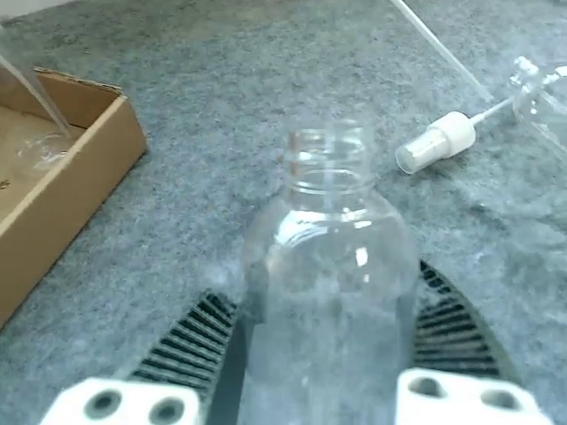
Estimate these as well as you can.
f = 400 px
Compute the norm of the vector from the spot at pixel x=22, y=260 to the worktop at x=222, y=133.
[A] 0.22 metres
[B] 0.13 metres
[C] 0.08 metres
[B] 0.13 metres
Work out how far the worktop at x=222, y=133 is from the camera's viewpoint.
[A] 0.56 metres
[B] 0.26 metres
[B] 0.26 metres
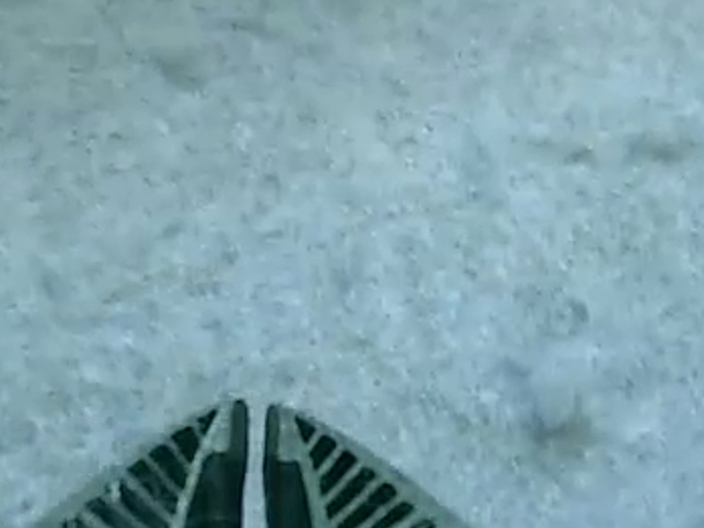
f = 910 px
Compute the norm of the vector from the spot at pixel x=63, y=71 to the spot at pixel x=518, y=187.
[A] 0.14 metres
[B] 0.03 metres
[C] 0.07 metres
[A] 0.14 metres
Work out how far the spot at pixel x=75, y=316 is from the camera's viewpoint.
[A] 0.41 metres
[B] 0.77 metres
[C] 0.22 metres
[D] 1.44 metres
[C] 0.22 metres
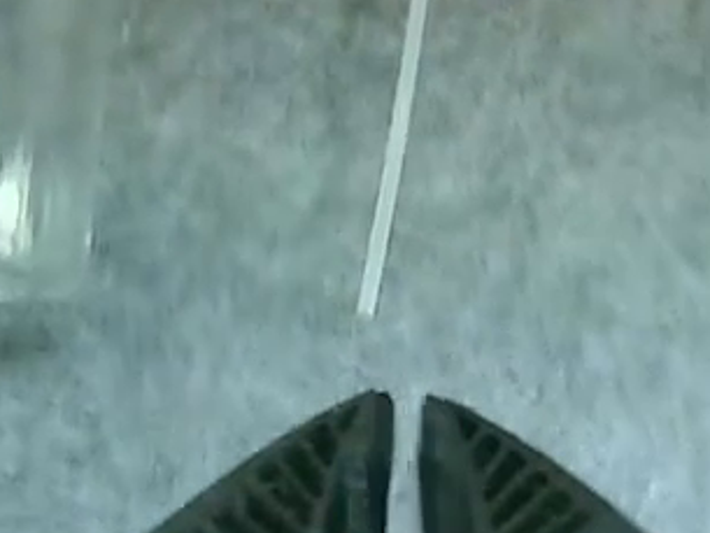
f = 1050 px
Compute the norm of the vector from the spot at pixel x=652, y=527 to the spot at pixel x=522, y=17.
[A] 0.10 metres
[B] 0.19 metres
[A] 0.10 metres
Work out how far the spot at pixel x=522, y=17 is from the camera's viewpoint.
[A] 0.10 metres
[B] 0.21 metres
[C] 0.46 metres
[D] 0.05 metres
[B] 0.21 metres
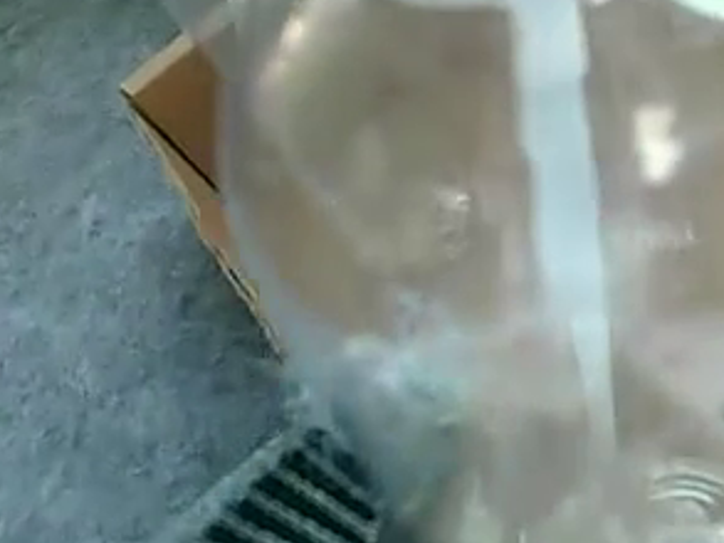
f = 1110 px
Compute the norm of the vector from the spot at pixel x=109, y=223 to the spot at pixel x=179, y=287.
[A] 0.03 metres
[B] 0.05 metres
[A] 0.03 metres
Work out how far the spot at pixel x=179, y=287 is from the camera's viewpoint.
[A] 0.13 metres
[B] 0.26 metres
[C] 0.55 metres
[B] 0.26 metres
